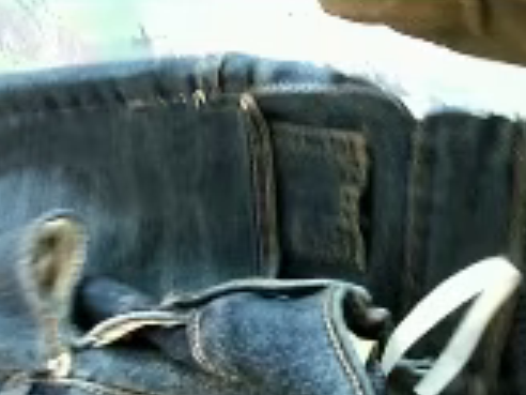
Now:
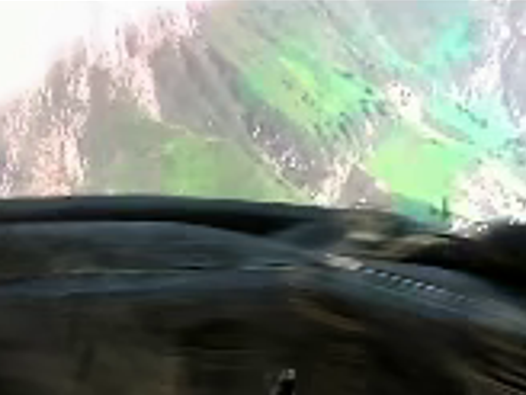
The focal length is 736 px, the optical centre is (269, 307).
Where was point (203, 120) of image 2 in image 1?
out of view
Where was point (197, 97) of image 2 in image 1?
out of view
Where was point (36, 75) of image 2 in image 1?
out of view
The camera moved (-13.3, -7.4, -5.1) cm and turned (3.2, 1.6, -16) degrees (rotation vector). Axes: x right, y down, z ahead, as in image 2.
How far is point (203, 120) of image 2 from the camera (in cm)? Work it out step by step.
Same point in image 1: out of view, so can't triangulate
Depth by eye ≈ 42.0 cm
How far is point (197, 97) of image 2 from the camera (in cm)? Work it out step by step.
Same point in image 1: out of view, so can't triangulate
Depth by eye ≈ 42.0 cm
